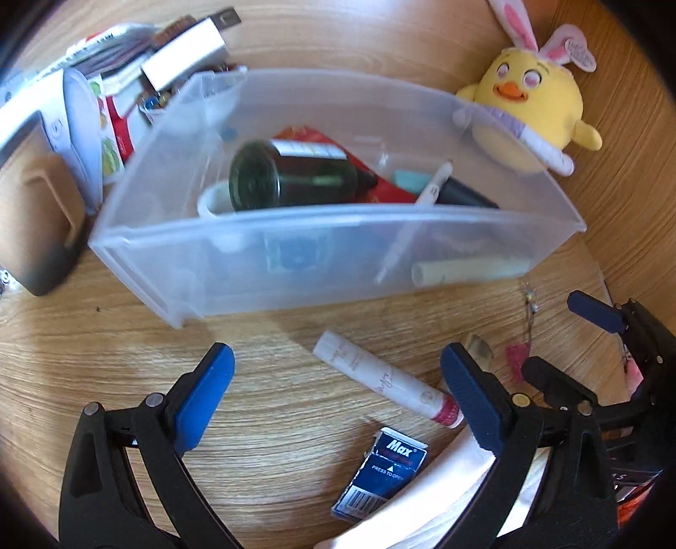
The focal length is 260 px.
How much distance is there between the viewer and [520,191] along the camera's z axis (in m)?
0.167

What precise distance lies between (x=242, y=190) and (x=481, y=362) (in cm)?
15.3

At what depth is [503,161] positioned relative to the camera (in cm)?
17.9

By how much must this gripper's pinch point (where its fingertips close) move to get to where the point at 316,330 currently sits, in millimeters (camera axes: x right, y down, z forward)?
(-11, -5, 2)

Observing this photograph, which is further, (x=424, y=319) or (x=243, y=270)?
(x=424, y=319)

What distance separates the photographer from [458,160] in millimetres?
238

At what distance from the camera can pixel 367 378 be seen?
0.365 feet

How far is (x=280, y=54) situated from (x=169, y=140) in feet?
0.684

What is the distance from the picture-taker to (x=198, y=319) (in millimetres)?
123

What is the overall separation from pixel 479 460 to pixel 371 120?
255mm

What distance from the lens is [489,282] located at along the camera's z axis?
0.550ft

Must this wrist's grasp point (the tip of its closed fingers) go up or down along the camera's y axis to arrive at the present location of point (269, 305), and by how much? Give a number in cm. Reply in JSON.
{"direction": "up", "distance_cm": 1.9}

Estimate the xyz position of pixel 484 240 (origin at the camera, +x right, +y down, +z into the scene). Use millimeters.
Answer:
(68, -15, 106)

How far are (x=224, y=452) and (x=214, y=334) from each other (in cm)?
6.1

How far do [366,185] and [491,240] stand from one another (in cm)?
8.3

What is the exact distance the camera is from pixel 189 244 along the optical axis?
67 millimetres

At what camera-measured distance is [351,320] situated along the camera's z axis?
0.454 ft

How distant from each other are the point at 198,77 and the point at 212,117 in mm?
41

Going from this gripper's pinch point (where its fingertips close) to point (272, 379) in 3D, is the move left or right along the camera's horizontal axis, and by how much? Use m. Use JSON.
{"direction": "left", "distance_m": 0.031}

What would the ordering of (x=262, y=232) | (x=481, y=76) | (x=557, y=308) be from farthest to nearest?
(x=481, y=76) > (x=557, y=308) > (x=262, y=232)

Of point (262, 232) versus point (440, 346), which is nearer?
point (262, 232)

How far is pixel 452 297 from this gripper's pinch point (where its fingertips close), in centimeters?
8.1

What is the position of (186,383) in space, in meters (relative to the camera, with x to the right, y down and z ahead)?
(-0.053, 0.038, 0.073)

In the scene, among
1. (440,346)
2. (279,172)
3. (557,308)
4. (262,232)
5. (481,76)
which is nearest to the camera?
(262,232)

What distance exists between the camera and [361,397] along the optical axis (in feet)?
0.385

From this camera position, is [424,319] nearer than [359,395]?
No

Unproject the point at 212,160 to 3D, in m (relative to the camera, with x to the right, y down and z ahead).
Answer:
(-0.097, -0.087, 0.171)
